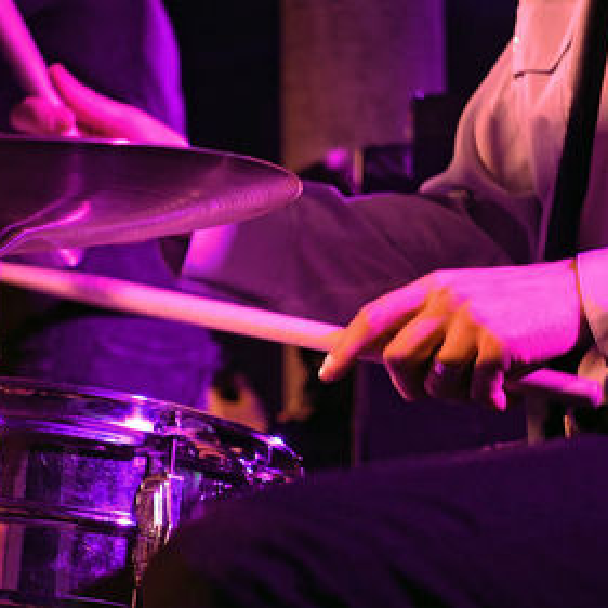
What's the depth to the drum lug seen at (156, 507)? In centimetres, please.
111.8 cm
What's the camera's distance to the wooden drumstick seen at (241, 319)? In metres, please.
1.190 m
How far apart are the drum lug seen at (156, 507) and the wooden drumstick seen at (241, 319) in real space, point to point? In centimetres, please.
14.0 cm
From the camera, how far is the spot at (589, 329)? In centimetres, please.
92.5 cm
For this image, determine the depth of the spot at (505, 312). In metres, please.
0.891 m
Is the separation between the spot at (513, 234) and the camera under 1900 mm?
yes
